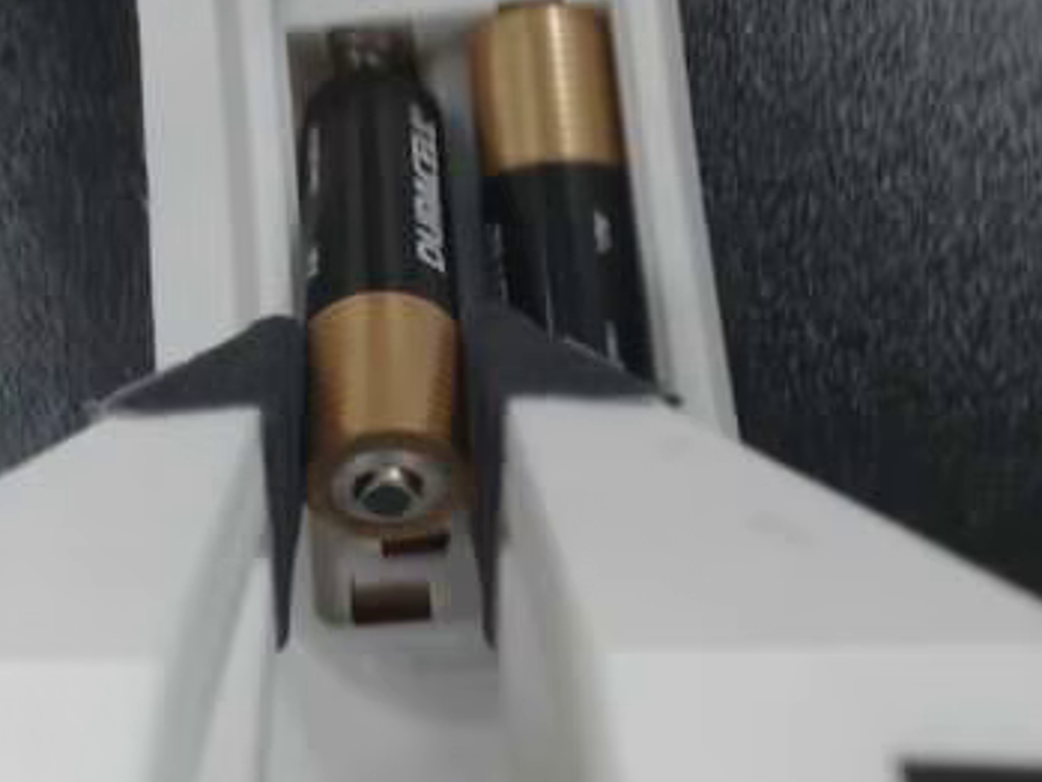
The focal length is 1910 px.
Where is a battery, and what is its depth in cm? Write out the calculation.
Pixel: (556, 201)
Edge pixels: (485, 203), (627, 184)
Size in pixels = √((627 - 485)² + (203 - 184)²) = 143 px
Real size ≈ 1.3 cm
Depth = focal length · real size / size in pixels = 1910 · 1.3 / 143 = 17.4 cm
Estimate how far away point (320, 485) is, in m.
0.133
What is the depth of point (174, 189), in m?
0.194
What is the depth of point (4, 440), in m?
0.192
